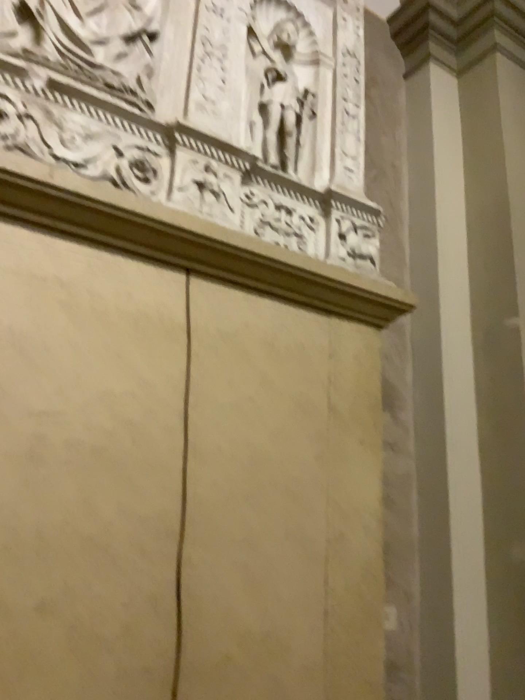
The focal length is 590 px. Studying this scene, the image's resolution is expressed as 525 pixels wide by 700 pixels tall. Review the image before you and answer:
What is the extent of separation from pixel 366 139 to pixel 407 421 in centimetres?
122

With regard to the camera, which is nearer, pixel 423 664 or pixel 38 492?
pixel 38 492

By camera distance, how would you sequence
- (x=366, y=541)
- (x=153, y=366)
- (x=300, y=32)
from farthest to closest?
1. (x=300, y=32)
2. (x=366, y=541)
3. (x=153, y=366)

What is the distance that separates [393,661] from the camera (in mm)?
1999

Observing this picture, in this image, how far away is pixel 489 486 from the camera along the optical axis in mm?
2135

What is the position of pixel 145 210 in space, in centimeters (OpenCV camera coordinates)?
(-30, -35, 151)

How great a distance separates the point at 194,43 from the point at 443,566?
76.8 inches

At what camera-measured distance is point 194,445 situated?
1.52m

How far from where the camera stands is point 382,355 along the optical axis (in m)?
2.34

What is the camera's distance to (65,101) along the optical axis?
62.0 inches

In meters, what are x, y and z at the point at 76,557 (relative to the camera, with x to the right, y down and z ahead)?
(-0.41, 0.47, 1.30)

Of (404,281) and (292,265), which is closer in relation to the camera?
(292,265)

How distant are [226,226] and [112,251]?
1.13 feet

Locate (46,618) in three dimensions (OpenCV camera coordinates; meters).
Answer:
(-0.46, 0.57, 1.25)

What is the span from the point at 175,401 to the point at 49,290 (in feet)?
1.36

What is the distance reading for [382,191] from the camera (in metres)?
2.55

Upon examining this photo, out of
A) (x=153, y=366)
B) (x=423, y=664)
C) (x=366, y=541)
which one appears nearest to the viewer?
(x=153, y=366)

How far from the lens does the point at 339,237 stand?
2.00 meters

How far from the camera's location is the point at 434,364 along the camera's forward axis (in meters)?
2.29

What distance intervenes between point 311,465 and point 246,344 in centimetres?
40

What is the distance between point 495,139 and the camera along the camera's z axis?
248 cm

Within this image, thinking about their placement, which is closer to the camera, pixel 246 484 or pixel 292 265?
pixel 246 484

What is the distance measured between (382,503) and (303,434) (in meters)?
0.62
